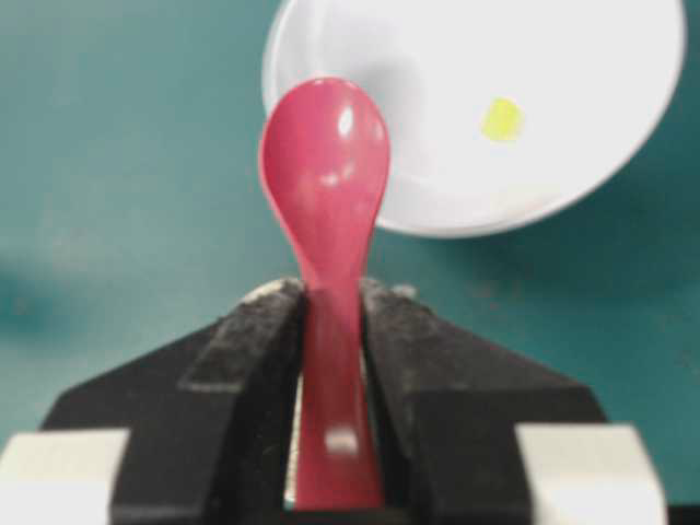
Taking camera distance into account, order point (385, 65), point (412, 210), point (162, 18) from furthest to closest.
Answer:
point (162, 18), point (385, 65), point (412, 210)

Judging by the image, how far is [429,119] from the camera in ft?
1.043

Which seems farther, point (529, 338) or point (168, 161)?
point (168, 161)

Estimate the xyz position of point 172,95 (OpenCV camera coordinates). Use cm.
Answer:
(-9.2, -9.4, 37.6)

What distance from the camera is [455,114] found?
1.038 ft

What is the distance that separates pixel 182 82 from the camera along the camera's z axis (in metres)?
0.377

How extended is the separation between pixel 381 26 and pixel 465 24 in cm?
4.0

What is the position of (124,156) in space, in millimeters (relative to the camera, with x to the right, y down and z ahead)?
(-116, -61, 371)

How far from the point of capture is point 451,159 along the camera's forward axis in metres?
0.307

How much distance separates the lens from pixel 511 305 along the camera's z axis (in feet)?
0.982

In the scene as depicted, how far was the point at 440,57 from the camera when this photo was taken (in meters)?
0.326

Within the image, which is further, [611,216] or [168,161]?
[168,161]

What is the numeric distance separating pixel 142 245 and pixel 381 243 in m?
0.120

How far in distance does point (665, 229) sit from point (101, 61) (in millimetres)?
304

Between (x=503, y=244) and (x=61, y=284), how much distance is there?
217mm

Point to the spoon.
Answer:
(325, 164)

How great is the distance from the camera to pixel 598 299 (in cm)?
29.1

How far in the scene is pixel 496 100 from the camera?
0.991ft
